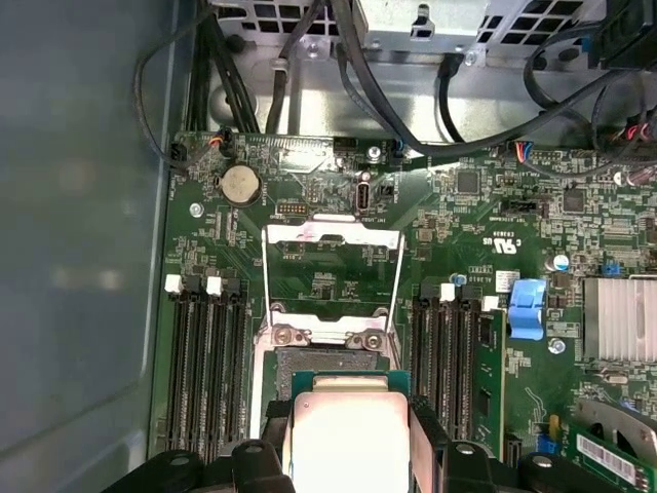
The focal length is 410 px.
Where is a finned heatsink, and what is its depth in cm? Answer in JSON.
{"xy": [621, 319], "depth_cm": 20.5}
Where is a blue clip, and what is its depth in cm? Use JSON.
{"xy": [526, 306], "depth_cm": 21.1}
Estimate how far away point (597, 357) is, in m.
0.204
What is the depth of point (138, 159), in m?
0.190
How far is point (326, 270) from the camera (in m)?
0.217
